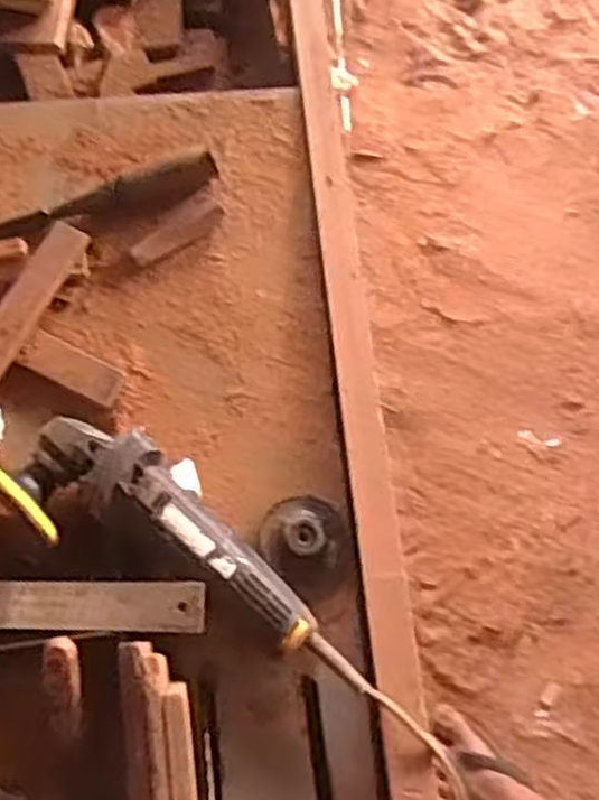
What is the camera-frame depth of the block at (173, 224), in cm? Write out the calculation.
Opposite edges: (131, 263), (224, 198)
Actual size across the view ≈ 11.1 cm
Size in the image = √((224 − 131)² + (263 − 198)²) = 113 px
Focal length ≈ 880 px
Depth = focal length × actual size / size in the image = 880 × 11.1 / 113 = 86.4 cm
